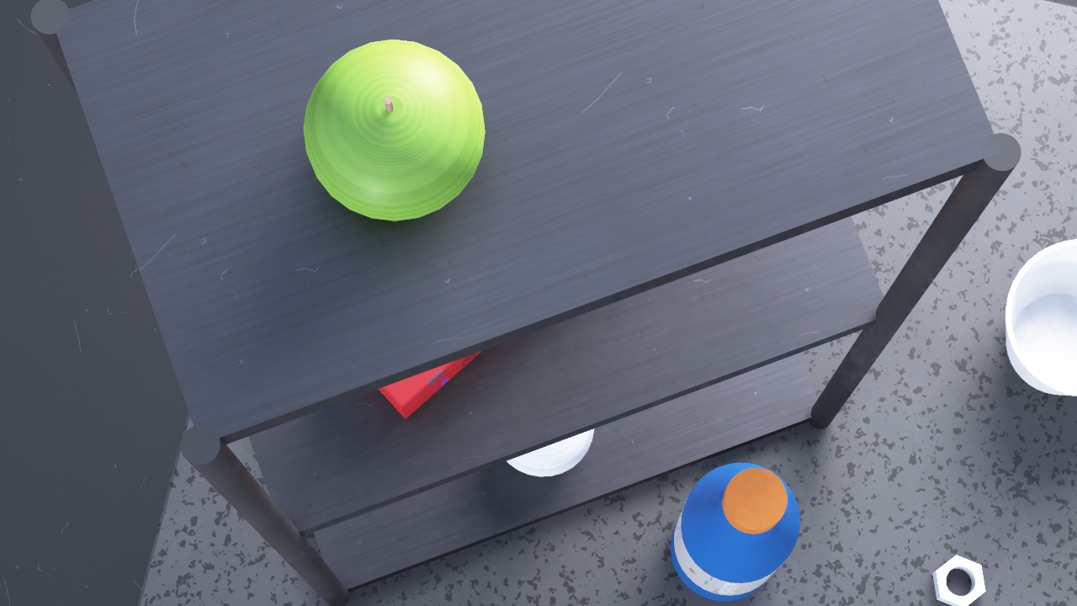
Prompt: What is the distance between the camera and the bottle at pixel 734,531?
Response: That's 4.2ft.

Prompt: how much deeper in the frame is the nut at pixel 973,575 than point 411,105
Response: That's about 2.0ft.

Prompt: What's the z-distance of point 859,224 from the camera?
Response: The depth is 5.0ft.

Prompt: Quick one: depth of point 865,216?
Response: The camera is 5.0ft from point 865,216.

Prompt: What depth does the camera see point 545,405 at?
Response: 3.9ft, roughly.

Prompt: i need the depth for point 793,383
Response: 4.9ft.

